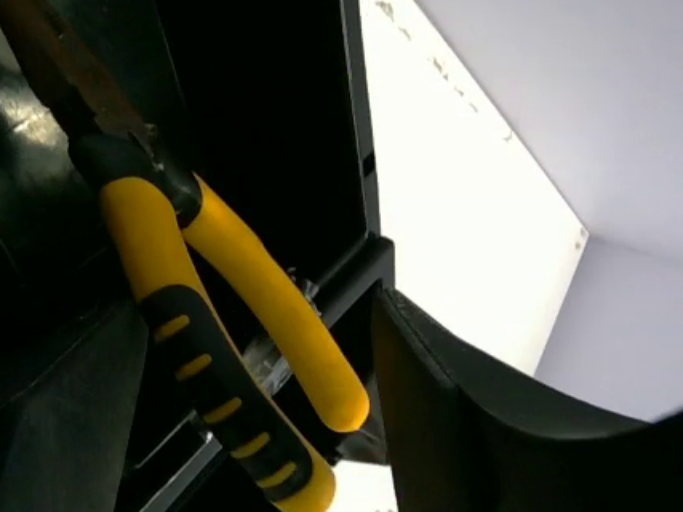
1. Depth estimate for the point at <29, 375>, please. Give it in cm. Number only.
8.6
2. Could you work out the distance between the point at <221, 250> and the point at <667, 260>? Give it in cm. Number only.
85.6
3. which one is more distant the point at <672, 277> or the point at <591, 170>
point at <672, 277>
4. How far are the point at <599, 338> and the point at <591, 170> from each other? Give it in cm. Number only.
43.1
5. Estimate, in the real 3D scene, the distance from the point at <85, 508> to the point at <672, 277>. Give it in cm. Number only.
93.0
